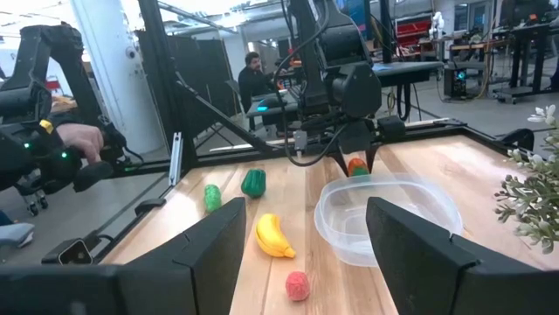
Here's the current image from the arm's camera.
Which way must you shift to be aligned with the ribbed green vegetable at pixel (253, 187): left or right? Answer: Hmm, left.
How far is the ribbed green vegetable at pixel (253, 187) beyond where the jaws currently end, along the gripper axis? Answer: That'd be 0.40 metres.
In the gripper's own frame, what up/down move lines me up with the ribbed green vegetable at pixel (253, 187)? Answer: Go 0.19 metres down.
